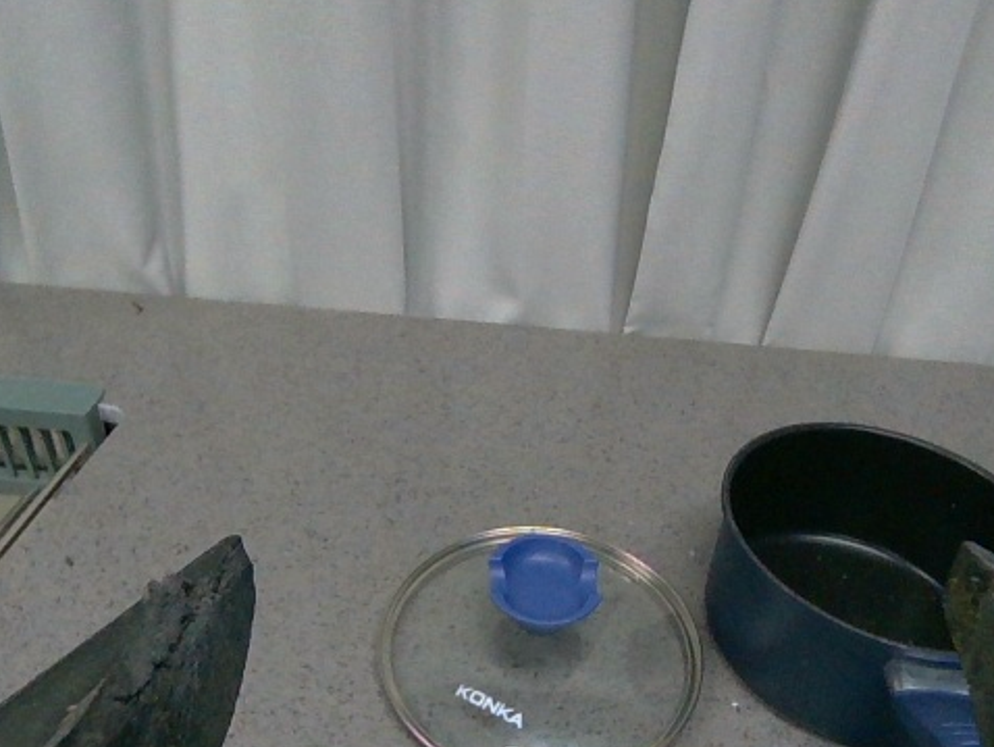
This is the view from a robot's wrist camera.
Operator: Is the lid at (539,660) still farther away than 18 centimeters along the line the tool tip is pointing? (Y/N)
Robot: Y.
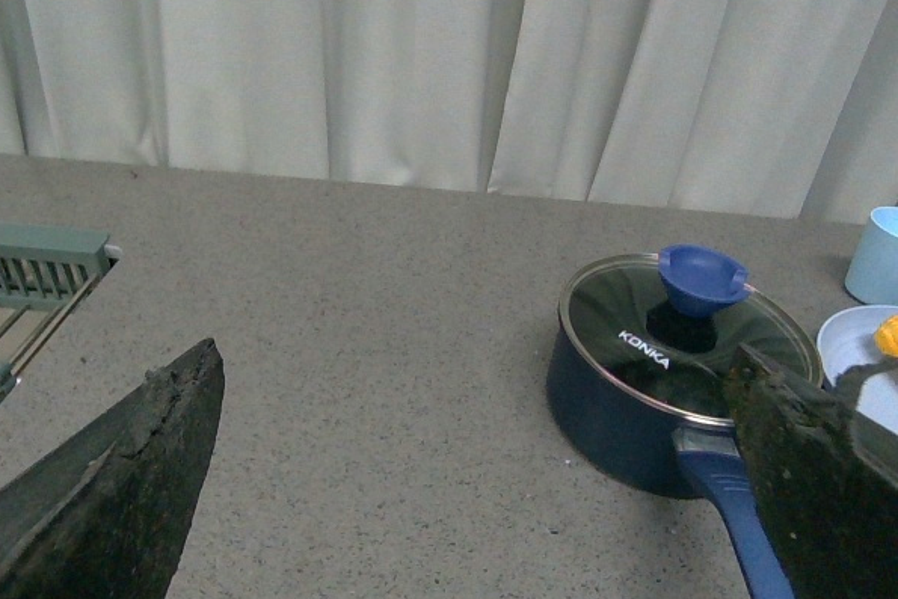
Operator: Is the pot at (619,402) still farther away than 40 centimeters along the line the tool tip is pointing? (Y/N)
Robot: N.
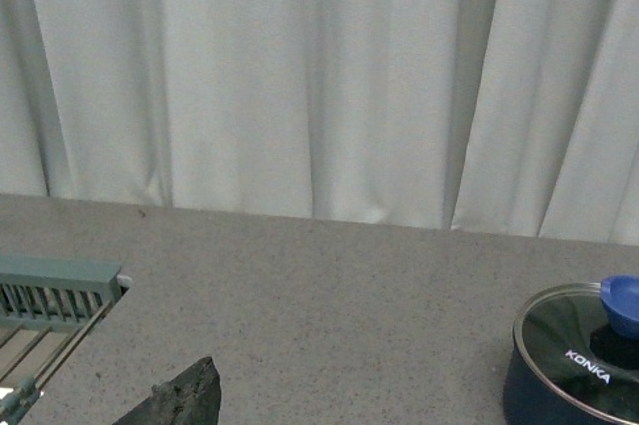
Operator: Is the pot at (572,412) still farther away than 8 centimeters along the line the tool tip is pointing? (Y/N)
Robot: Y.
